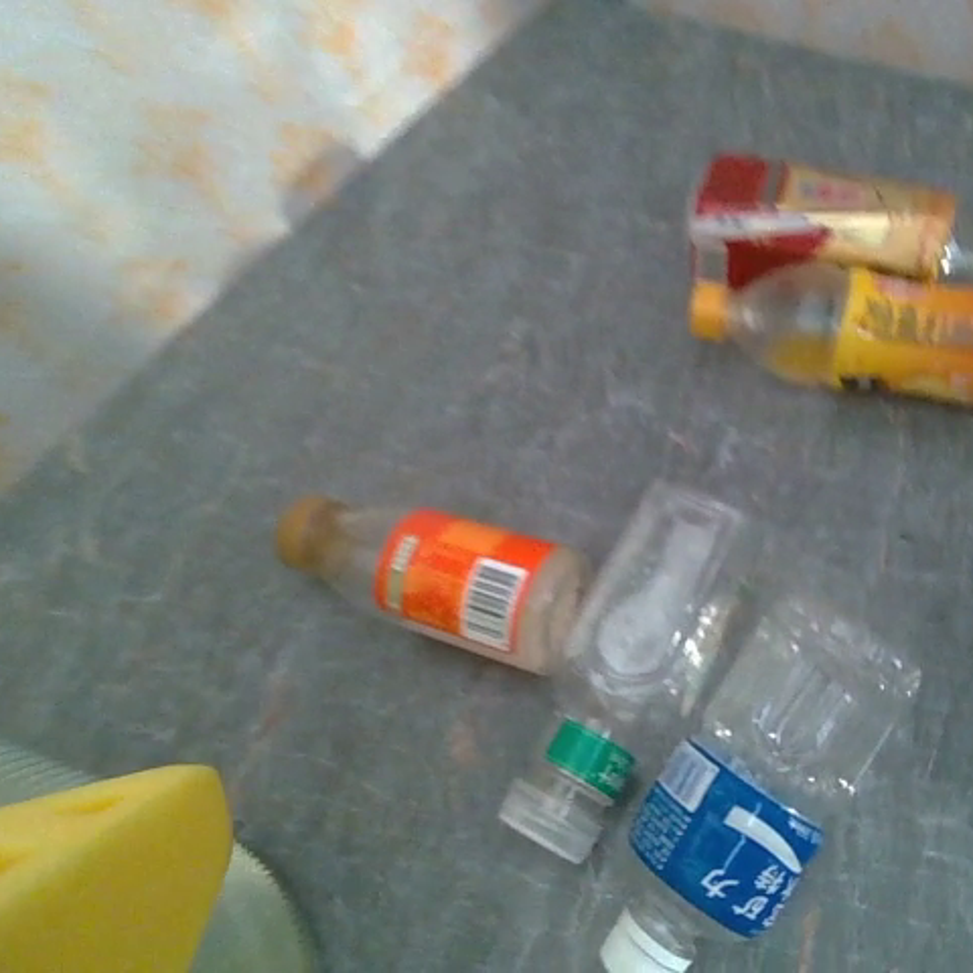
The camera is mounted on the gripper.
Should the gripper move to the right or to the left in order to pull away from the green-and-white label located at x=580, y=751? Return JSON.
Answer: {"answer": "right"}
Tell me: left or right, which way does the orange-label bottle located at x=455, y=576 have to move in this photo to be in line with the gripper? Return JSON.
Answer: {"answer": "right"}
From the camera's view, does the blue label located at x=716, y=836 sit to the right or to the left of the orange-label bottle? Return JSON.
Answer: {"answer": "right"}
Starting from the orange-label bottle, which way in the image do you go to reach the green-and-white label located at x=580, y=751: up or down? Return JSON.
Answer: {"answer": "down"}
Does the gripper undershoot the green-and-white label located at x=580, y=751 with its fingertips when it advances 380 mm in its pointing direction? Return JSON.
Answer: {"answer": false}
